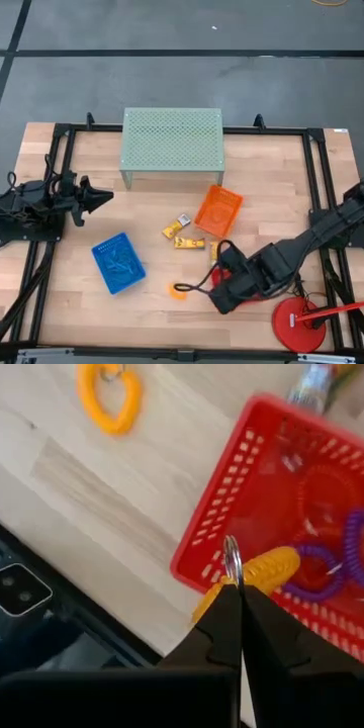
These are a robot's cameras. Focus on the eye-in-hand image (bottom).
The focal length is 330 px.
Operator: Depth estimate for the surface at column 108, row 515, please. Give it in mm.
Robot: The camera is 266 millimeters from the surface at column 108, row 515.
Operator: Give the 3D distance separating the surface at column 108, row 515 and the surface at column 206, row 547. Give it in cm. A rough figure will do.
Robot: Around 9 centimeters, point to point.
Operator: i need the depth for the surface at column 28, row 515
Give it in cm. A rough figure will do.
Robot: Around 29 centimeters.
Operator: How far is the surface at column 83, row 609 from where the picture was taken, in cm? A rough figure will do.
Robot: Depth: 29 centimeters.
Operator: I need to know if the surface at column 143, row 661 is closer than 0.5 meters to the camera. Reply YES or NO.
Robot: YES
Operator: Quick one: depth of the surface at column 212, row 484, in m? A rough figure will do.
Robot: The depth is 0.18 meters.
